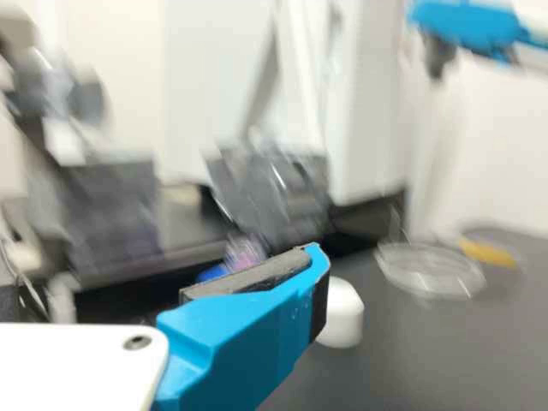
The camera's distance to the point at (79, 308) comes out to 37.0 centimeters.
Of the two, the point at (415, 72) and the point at (309, 18), the one nearest the camera is the point at (309, 18).
Of the point at (211, 215) and the point at (78, 134), the more remote from the camera is the point at (211, 215).
